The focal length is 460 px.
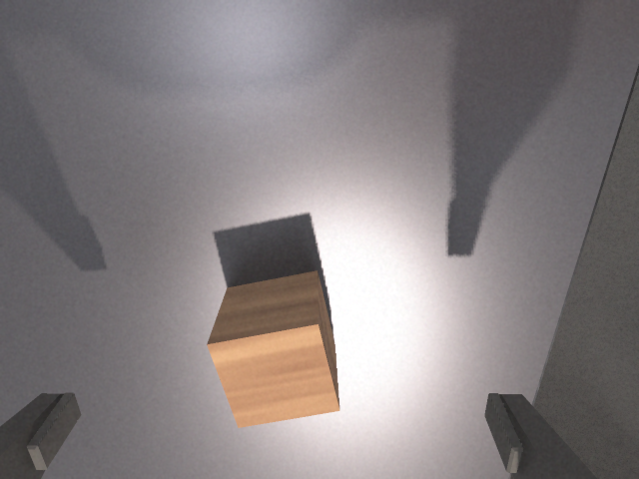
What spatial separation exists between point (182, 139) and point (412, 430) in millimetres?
112

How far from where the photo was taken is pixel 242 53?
101 mm

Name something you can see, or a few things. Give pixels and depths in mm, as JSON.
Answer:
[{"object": "block", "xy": [276, 350], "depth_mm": 102}]

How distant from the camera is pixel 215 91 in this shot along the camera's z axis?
10.4 centimetres

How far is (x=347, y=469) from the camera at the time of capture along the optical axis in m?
0.153

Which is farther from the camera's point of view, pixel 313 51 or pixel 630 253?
pixel 630 253

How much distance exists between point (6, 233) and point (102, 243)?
0.079 feet

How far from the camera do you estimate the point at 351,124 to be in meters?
0.107

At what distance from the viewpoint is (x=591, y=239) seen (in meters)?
0.866

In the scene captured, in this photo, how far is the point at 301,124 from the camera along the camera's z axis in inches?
4.22

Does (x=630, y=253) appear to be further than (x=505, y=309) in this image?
Yes

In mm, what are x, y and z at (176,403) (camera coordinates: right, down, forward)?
(-44, 51, 141)

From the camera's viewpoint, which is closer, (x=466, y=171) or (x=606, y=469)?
(x=466, y=171)

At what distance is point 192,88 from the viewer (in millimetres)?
104

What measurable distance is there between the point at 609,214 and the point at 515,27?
89.5 cm

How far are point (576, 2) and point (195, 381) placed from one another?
0.137 metres

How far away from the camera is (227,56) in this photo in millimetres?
101

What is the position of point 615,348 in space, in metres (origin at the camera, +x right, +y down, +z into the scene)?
(0.629, 0.232, 0.968)
